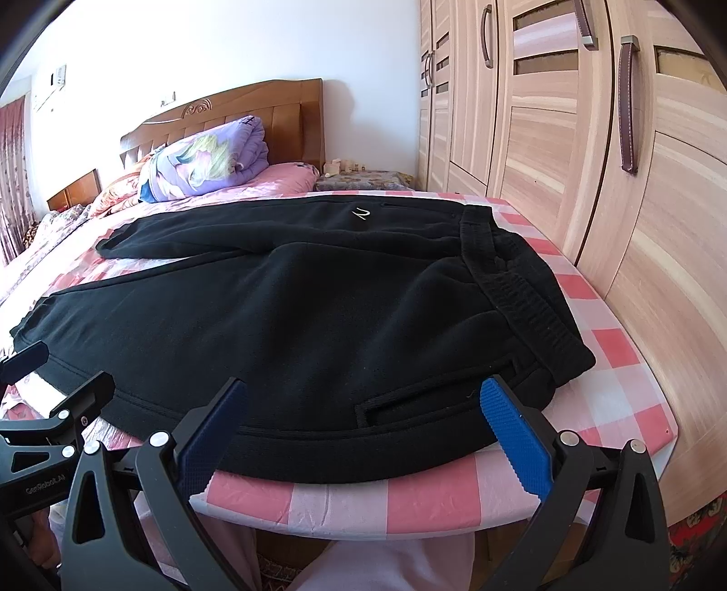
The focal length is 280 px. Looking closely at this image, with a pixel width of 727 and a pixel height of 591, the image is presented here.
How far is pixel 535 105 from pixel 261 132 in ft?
4.584

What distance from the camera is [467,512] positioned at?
12.0 centimetres

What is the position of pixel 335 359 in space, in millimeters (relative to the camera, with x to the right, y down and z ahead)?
(-22, 43, 202)

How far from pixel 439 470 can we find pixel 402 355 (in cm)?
8.5

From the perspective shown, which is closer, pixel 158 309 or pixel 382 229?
pixel 158 309

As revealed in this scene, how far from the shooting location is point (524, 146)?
442mm

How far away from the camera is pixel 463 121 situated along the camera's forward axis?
2.466 ft

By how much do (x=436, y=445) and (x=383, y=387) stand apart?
0.052m

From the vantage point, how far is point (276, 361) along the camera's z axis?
7.94 inches

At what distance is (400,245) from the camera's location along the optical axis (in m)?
0.312

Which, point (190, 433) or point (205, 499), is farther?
point (205, 499)

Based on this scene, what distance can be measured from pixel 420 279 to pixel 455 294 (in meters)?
0.036

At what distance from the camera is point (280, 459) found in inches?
5.72

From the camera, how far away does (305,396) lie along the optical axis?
0.587 feet

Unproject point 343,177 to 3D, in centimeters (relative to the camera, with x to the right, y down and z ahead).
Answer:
(-13.1, -72.7, 154.9)

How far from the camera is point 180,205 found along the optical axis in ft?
3.425

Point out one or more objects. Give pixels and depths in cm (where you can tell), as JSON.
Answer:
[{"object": "pink-and-white checked cover", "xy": [605, 346]}, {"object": "wardrobe", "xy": [568, 150], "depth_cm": 30.9}, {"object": "black pants", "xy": [282, 309], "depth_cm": 24.0}, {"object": "hip pocket", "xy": [432, 400], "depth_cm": 16.8}]

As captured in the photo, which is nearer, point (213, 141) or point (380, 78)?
point (213, 141)
